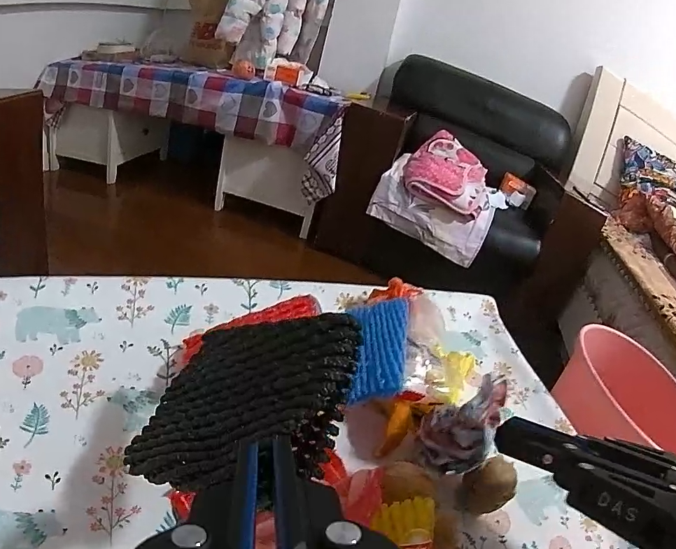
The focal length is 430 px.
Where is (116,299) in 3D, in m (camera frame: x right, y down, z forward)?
(-0.172, 0.016, 0.305)

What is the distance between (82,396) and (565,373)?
473 millimetres

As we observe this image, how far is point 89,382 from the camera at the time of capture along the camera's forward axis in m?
0.239

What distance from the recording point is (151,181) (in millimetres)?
1769

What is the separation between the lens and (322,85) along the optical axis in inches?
59.84

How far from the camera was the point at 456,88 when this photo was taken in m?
1.680

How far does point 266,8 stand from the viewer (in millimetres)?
1414

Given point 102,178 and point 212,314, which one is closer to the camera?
point 212,314

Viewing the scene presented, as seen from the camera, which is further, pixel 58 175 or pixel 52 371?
pixel 58 175

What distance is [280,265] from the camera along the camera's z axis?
1422mm

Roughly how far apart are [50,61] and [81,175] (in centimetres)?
57.9

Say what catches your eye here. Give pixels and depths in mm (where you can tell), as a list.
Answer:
- wrapper (461, 429): 242 mm
- black foam net (256, 388)

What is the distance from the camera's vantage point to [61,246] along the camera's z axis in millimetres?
1196

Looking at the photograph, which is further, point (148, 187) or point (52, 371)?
point (148, 187)

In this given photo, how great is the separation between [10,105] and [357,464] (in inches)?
37.27

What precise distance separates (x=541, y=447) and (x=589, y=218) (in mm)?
1304

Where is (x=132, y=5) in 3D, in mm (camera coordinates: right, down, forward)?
(-952, -1446, 1724)

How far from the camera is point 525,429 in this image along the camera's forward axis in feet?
0.697
